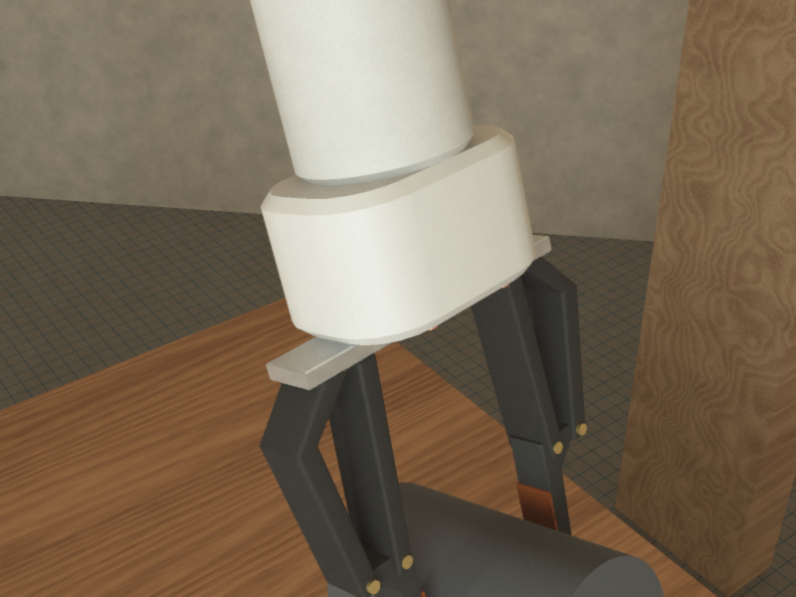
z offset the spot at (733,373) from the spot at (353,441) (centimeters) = 132.4
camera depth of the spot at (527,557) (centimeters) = 36.8
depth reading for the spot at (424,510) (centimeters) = 41.0
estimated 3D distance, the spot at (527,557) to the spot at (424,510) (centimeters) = 5.5
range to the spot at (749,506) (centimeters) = 174.4
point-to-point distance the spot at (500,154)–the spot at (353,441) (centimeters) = 10.2
